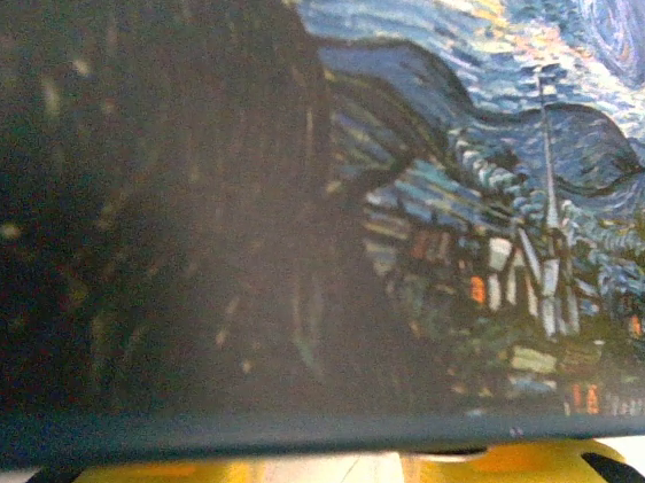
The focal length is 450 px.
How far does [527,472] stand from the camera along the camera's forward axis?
60 mm

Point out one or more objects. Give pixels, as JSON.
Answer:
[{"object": "box", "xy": [347, 193]}]

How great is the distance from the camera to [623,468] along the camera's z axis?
60mm

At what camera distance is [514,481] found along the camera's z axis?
58 mm

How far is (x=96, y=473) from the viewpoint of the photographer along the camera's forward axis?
0.060 m

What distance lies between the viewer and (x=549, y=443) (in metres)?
0.066

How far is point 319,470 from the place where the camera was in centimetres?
11.5

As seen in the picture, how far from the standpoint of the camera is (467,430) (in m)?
0.065

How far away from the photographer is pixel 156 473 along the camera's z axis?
59 millimetres
